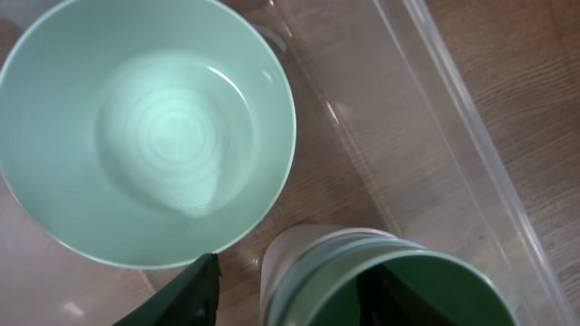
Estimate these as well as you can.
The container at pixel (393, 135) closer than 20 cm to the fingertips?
Yep.
